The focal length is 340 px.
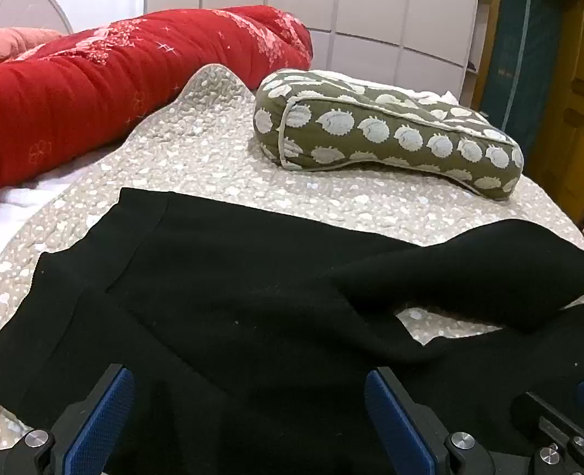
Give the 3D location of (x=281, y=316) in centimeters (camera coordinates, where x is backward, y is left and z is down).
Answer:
(-17.0, 0.5, 4.0)

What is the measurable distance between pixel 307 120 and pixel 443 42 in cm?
194.1

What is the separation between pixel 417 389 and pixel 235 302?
11.6 cm

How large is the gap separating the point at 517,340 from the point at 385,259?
0.451ft

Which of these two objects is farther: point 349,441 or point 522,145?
point 522,145

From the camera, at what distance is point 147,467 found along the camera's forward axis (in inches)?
4.47

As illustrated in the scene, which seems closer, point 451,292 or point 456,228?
point 451,292

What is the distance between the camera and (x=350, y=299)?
0.190m

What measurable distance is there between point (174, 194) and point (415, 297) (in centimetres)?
23.0

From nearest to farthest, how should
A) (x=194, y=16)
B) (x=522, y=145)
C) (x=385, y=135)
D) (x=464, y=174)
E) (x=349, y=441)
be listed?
(x=349, y=441)
(x=385, y=135)
(x=464, y=174)
(x=194, y=16)
(x=522, y=145)

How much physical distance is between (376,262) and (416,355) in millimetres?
63

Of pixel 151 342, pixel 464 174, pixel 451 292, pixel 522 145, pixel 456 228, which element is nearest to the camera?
pixel 151 342

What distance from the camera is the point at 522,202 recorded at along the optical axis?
502mm

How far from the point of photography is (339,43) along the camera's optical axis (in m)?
1.837

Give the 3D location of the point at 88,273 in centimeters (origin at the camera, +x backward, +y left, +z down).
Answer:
(-20.5, 14.1, 2.2)

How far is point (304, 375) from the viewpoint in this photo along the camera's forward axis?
0.513ft

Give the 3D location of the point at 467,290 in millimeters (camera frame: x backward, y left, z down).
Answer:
(-219, -127, 33)

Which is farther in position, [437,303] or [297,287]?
[437,303]

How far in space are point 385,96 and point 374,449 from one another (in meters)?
0.493

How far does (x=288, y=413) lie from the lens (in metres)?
0.146

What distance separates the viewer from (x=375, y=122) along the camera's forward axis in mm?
398

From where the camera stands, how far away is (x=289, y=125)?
395 mm

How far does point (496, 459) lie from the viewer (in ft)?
0.209
